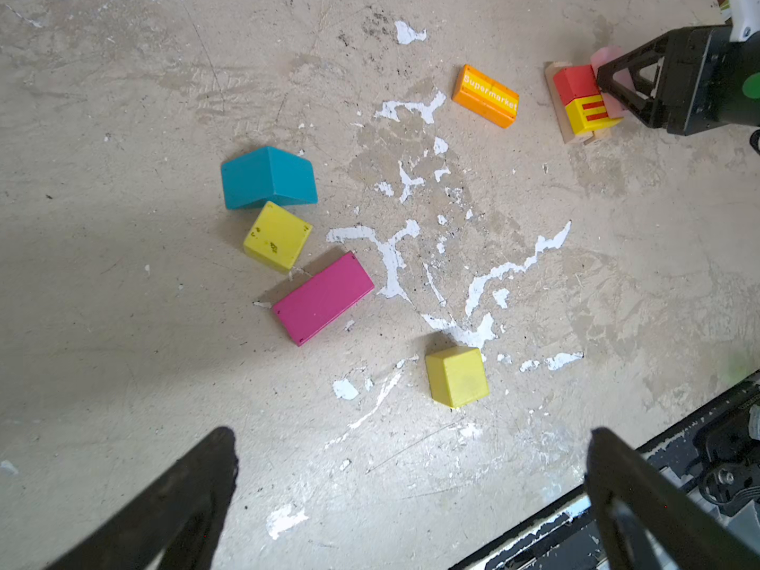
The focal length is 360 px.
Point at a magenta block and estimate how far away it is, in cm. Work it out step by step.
Position in the image: (319, 301)
Edges: (285, 327), (364, 270)
Apparent span = sqrt((364 - 285)^2 + (327 - 270)^2) = 97 px
Actual span ≈ 5.9 cm
Distance = focal length * actual span / apparent span = 360 * 5.9 / 97 = 21.9 cm
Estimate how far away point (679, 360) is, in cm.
36.4
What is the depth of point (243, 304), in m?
0.22
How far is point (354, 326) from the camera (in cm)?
24.7
